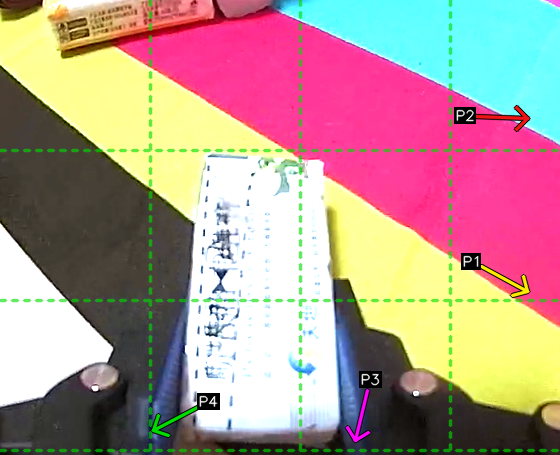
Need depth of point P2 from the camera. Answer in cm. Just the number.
16.2
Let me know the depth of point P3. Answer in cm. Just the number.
7.7
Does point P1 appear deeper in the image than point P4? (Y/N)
Y
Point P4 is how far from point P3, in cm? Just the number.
3.4
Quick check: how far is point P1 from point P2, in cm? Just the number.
7.2
